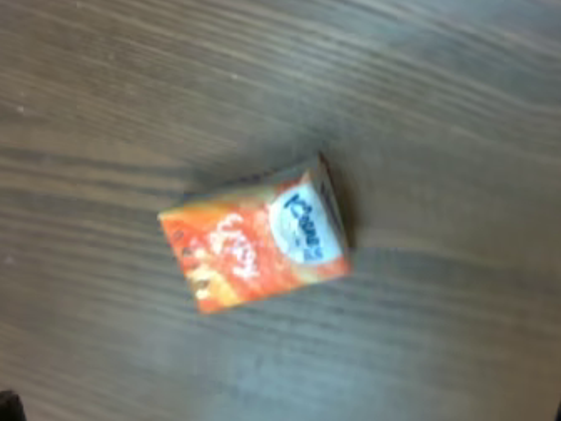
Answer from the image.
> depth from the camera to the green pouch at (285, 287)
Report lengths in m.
I can't see the green pouch here.
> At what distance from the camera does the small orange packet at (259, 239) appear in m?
About 0.231 meters from the camera.
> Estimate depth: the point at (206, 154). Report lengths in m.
It's about 0.261 meters away.
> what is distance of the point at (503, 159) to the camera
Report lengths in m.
Around 0.236 meters.
